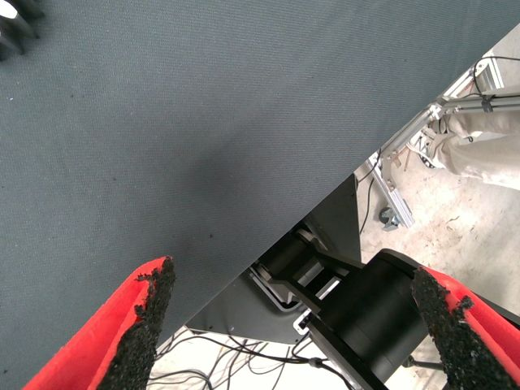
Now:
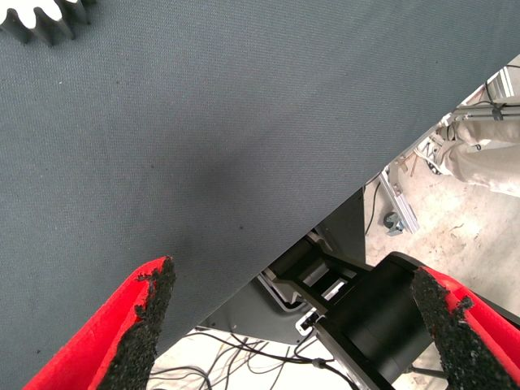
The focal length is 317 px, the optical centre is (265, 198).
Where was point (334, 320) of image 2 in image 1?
[326, 320]
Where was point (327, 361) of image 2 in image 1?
[323, 361]
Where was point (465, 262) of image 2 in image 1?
[462, 254]
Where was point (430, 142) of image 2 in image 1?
[422, 136]
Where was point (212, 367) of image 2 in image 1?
[213, 370]
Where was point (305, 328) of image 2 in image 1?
[302, 327]
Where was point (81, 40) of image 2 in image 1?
[31, 54]
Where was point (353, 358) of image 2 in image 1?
[346, 358]
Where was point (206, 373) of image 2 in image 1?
[207, 376]
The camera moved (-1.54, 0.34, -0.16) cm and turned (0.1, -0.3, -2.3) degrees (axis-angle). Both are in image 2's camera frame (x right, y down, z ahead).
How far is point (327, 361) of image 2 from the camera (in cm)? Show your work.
In image 1: (323, 361)
Lens distortion: small
With the camera's turn undone = (323, 361) rotated by (-0.1, 0.3, 2.3) degrees = (318, 364)
Shift in x = 318 - 327 = -9 px, too small to triangulate
Depth by eye ≈ 60.5 cm
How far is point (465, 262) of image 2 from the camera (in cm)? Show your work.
In image 1: (462, 254)
Lens distortion: small
With the camera's turn undone = (462, 254) rotated by (-0.1, 0.3, 2.3) degrees = (462, 263)
Shift in x = 462 - 465 = -3 px, too small to triangulate
Depth by eye ≈ 171.7 cm
